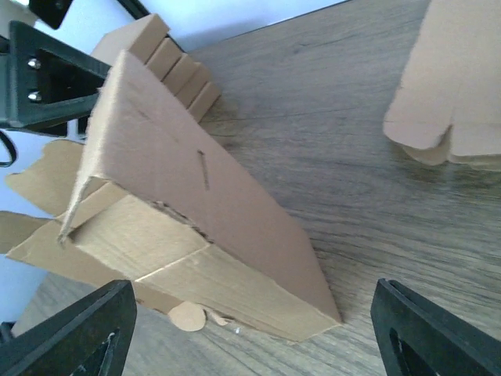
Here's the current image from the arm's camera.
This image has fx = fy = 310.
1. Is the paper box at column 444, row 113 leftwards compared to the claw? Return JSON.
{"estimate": false}
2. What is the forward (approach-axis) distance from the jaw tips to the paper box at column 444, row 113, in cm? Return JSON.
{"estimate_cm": 22.0}
